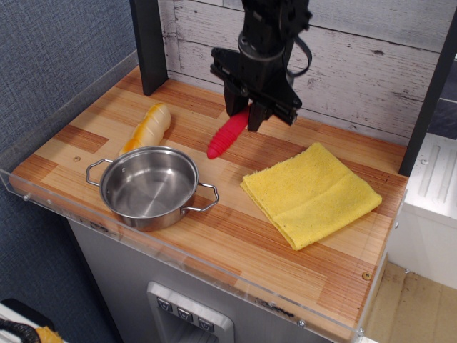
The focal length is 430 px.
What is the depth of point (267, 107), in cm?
40.7
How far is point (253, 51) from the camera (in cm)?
35.9
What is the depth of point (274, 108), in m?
0.41
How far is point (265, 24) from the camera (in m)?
0.33
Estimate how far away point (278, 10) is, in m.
0.34
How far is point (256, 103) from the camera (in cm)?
41.2
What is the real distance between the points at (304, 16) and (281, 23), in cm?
3.1
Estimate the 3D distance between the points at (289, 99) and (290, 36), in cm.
6.5
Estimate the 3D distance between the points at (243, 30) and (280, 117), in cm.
9.5
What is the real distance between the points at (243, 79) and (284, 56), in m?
0.04
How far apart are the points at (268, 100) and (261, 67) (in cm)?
4.3
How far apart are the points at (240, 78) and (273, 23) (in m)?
0.08
